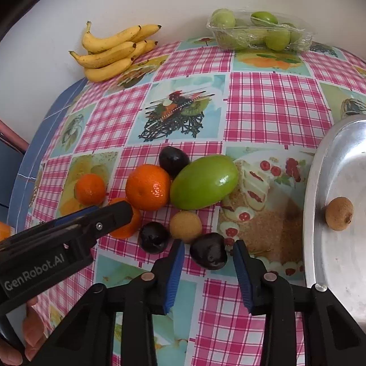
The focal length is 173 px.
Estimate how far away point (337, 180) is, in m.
0.124
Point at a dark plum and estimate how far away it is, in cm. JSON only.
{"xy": [208, 255], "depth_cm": 11.6}
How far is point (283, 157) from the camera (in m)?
0.145
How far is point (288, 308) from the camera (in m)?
0.053
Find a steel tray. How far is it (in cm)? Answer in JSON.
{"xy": [344, 135], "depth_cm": 11.0}
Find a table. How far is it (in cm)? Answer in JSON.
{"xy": [274, 93], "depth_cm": 16.8}
